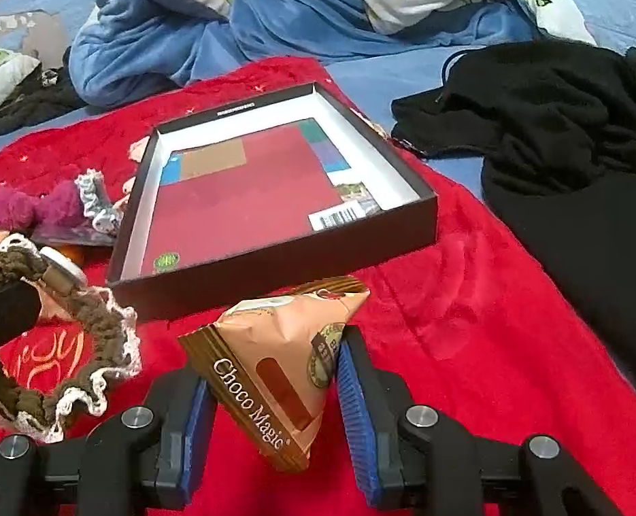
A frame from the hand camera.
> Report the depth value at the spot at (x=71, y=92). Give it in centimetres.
About 89.4 centimetres from the camera.
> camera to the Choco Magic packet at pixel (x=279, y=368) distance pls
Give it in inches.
I'd estimate 4.0 inches.
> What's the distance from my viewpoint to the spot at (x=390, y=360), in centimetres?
The camera is 20.5 centimetres from the spot at (x=390, y=360).
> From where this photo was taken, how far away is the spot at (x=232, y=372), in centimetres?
Somewhere near 9.8 centimetres.
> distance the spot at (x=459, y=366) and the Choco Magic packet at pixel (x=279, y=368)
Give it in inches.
Approximately 4.8 inches.
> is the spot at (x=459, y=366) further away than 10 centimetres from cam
yes
